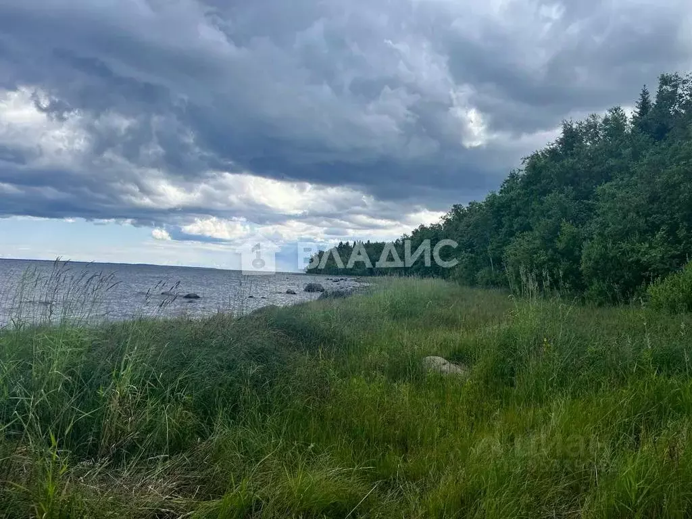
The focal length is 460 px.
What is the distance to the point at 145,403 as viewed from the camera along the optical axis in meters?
4.24

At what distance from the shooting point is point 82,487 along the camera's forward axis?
2.88 m

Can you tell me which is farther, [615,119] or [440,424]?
[615,119]

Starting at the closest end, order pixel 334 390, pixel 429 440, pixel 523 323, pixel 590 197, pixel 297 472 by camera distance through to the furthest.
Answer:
pixel 297 472 < pixel 429 440 < pixel 334 390 < pixel 523 323 < pixel 590 197

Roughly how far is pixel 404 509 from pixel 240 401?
226 cm

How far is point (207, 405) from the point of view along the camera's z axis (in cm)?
465

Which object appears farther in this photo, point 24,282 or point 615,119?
point 615,119

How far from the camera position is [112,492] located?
2951 mm

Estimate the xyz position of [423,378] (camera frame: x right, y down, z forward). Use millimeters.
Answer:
(1015, 1564, 6035)

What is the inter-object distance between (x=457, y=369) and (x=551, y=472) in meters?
3.18

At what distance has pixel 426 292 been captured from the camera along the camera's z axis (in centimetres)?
1745

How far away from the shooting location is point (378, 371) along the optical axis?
631 cm

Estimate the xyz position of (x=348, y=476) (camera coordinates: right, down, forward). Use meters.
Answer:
(0.02, 1.64, 3.49)

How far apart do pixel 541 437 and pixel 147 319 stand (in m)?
5.44

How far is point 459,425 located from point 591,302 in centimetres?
1104

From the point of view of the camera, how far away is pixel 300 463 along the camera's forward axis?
345cm

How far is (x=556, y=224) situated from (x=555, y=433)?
17.1 m

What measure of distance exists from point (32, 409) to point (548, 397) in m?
4.90

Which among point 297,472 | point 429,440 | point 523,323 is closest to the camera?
point 297,472

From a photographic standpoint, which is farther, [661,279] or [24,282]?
[661,279]

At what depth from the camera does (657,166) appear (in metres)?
14.5

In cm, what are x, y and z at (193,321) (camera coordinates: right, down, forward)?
(-241, 98, 727)

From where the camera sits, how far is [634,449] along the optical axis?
144 inches
